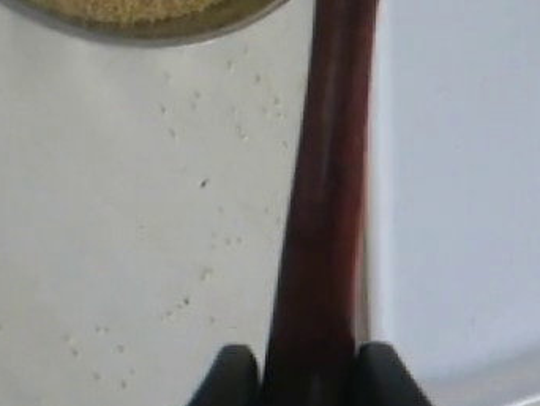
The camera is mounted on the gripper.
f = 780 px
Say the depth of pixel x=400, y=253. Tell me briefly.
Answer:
The distance between the lens and pixel x=400, y=253 is 34.6 centimetres.
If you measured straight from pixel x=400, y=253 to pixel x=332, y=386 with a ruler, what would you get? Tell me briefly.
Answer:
Straight-line distance, pixel x=400, y=253 to pixel x=332, y=386: 24.4 centimetres.
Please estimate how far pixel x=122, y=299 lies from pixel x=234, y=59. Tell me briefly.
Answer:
Measured point to point, pixel x=122, y=299 and pixel x=234, y=59 are 9.9 centimetres apart.
